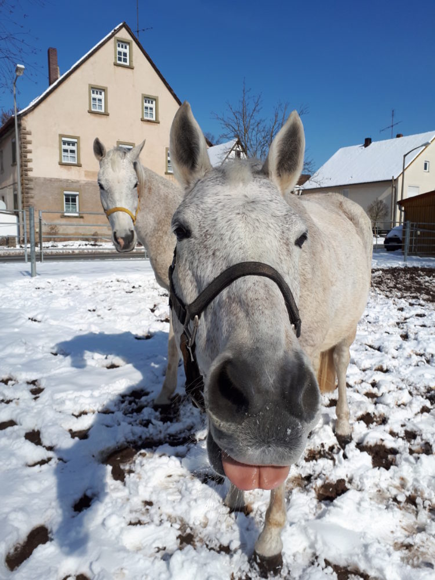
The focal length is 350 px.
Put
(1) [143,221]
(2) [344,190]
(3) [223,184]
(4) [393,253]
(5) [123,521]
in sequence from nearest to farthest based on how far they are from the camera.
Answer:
(3) [223,184], (5) [123,521], (1) [143,221], (4) [393,253], (2) [344,190]

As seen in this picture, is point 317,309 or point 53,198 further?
point 53,198

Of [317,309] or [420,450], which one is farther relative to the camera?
[420,450]

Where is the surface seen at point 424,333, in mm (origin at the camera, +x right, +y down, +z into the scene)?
(3280, 695, 5559)

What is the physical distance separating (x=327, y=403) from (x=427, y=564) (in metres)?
1.84

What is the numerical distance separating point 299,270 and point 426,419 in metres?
2.31

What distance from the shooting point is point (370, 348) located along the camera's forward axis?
5047 mm

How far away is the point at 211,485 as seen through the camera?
261cm

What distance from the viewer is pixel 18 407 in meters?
3.42

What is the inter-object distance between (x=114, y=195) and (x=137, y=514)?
3.41 meters

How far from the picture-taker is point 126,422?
3350 millimetres

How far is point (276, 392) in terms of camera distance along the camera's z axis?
113 centimetres

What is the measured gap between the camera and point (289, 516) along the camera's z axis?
91.6 inches

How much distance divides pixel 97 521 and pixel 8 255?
49.6 ft

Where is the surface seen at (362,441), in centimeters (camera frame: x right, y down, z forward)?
(128, 134, 311)

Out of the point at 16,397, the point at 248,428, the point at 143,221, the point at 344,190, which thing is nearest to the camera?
the point at 248,428

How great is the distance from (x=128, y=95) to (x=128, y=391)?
1047 inches

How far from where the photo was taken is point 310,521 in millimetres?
2285

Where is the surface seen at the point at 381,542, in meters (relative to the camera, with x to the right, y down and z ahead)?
(1.01, 1.55, 2.15)

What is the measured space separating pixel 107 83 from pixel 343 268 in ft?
89.1

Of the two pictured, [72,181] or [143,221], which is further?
[72,181]

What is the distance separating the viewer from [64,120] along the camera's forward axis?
2361 centimetres

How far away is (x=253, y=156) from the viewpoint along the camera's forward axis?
7.20ft
